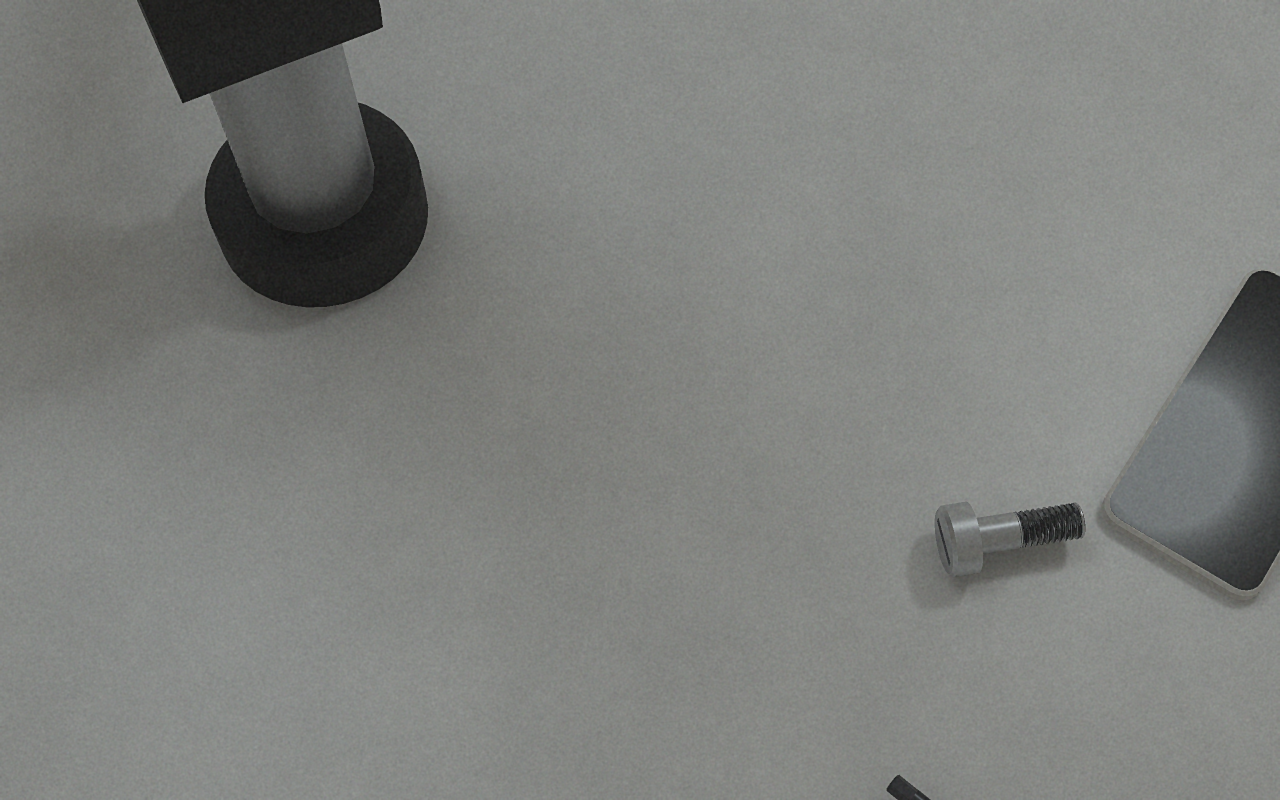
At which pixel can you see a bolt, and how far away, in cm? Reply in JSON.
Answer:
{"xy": [999, 532], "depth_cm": 69.8}

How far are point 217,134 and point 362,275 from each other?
12.6 cm

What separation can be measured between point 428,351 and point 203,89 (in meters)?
0.176

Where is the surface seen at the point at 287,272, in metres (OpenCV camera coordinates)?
(-0.157, -0.057, 0.748)

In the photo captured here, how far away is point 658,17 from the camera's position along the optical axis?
2.797ft

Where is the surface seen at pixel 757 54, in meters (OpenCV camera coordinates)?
(0.059, -0.173, 0.841)

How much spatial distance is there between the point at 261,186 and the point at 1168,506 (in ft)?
1.361

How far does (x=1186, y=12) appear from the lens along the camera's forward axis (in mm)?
850

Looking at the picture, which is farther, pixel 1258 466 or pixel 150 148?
pixel 150 148

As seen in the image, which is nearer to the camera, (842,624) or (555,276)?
(842,624)

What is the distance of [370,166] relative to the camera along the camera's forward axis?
759 mm

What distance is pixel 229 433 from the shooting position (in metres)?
0.748

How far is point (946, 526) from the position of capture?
695 millimetres

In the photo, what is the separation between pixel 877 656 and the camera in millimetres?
698

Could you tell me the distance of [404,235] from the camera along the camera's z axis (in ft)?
2.507

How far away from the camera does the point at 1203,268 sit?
2.564ft

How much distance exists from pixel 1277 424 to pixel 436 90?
1.399 feet

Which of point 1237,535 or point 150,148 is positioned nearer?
point 1237,535
